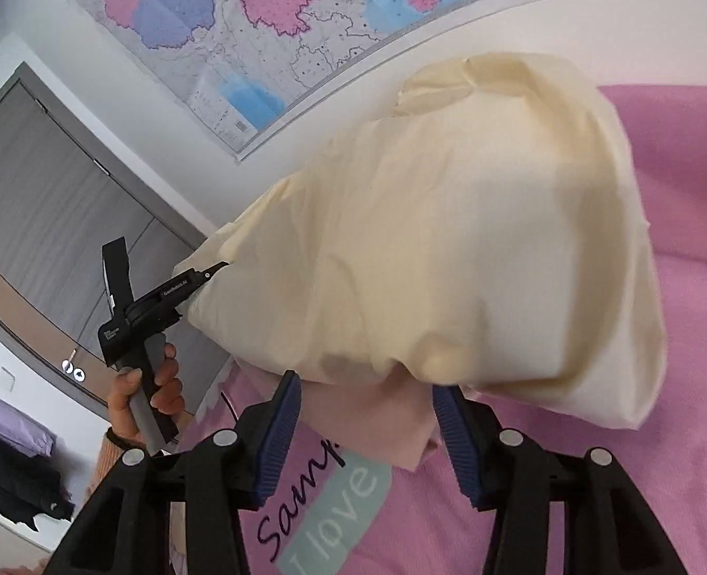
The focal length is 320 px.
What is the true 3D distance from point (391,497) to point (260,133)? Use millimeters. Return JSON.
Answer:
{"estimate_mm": 496}
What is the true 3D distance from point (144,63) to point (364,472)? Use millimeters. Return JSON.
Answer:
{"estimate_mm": 709}
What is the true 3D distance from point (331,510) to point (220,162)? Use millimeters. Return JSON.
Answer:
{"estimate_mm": 678}
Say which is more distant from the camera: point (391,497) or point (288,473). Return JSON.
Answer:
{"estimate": "point (288,473)"}
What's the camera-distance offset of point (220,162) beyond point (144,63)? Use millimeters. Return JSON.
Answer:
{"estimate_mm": 228}
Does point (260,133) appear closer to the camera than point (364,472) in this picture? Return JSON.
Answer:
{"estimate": false}
